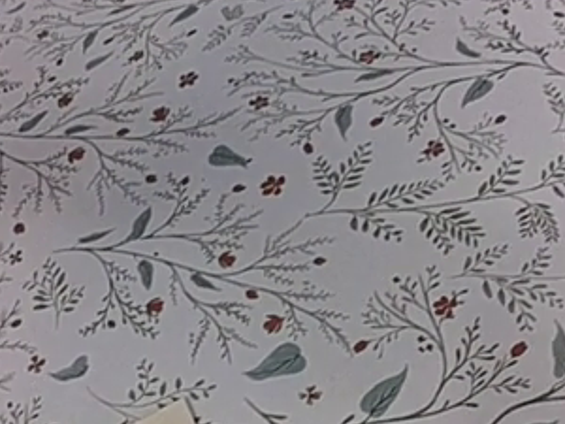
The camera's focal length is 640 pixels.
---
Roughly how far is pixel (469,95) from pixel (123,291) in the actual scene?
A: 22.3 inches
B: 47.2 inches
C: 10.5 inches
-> C
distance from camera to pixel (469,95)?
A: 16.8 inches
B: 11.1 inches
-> A
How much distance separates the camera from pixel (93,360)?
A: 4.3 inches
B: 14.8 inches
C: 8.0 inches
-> B
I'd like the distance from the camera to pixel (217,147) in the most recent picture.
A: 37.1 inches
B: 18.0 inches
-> B
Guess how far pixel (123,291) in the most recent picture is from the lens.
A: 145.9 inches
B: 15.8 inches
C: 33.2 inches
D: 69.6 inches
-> B
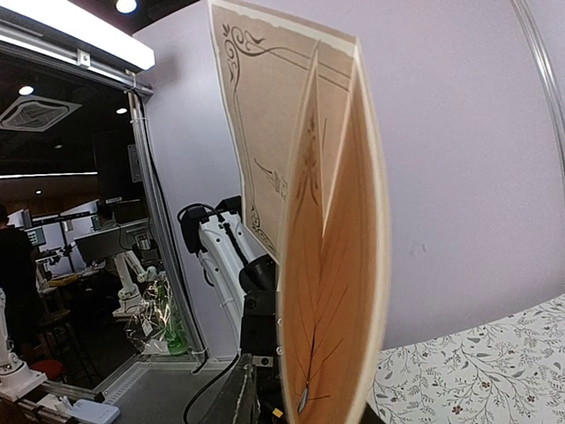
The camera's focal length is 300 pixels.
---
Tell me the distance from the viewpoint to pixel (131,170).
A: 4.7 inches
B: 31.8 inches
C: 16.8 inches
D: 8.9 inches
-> B
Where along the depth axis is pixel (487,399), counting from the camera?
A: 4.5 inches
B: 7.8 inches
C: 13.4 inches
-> C
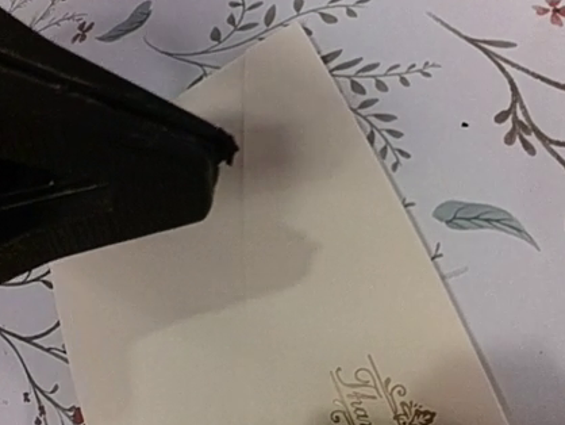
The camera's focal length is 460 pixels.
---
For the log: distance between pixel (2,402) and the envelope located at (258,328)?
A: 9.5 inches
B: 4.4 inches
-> B
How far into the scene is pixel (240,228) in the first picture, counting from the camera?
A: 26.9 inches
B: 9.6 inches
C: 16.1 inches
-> C
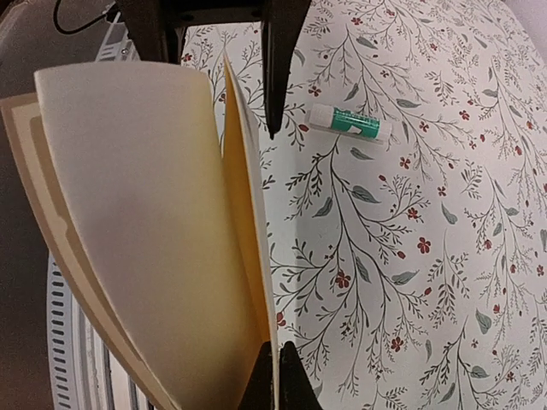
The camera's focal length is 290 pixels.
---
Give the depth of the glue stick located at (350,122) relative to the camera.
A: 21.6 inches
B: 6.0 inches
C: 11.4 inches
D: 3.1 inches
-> C
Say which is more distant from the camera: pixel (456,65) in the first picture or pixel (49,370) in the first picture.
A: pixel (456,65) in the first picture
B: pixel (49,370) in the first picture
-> A
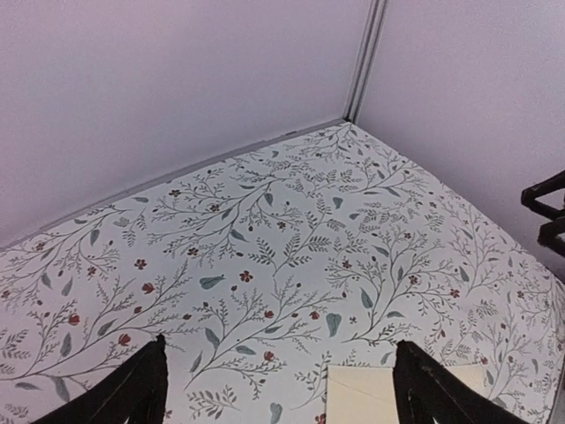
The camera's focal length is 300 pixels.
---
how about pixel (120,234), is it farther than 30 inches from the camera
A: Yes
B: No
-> B
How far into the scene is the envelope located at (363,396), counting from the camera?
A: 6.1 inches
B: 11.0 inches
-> B
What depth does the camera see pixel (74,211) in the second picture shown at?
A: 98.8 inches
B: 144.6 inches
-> B
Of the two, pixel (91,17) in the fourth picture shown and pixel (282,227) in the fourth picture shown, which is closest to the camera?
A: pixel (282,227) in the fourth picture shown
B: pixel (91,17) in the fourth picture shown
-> A
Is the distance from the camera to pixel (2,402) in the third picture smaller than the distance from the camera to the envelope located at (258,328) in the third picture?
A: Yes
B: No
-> B
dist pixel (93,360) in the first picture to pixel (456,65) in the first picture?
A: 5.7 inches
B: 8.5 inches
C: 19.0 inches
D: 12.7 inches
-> D
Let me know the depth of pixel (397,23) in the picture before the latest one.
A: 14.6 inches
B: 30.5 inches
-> A
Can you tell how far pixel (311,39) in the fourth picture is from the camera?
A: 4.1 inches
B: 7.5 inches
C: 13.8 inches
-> C
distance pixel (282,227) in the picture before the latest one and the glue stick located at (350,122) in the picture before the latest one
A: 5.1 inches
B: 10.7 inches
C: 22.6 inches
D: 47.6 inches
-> A
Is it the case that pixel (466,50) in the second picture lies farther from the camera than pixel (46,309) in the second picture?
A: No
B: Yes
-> A
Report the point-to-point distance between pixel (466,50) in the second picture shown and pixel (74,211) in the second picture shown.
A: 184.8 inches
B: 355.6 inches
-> A
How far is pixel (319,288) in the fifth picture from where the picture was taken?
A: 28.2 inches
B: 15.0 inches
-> B
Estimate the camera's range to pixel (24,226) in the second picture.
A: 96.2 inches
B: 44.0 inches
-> A
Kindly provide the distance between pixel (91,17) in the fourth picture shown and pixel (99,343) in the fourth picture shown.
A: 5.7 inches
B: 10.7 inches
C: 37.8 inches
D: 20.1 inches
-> D
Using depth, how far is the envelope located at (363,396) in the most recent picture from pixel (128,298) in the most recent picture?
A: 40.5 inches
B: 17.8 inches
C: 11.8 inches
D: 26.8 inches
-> C
